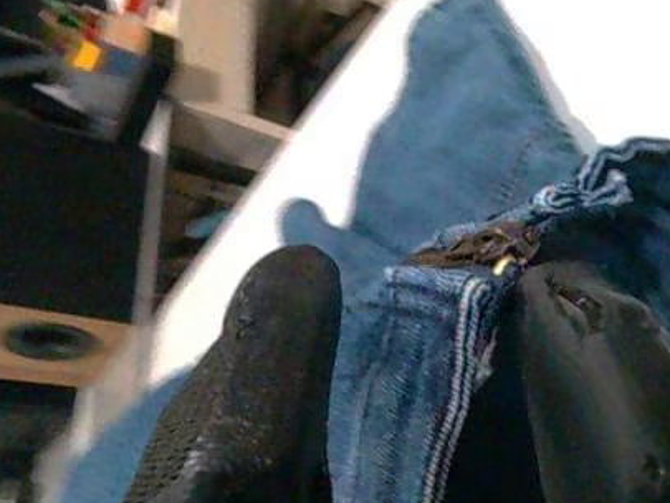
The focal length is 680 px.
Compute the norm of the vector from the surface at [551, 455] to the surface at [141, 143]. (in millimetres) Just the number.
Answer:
980
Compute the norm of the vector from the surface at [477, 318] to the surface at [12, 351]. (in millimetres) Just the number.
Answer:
875
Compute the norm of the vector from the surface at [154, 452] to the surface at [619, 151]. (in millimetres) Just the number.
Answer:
86
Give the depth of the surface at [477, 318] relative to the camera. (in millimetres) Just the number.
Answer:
95
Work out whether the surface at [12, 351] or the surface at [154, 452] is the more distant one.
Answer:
surface at [12, 351]
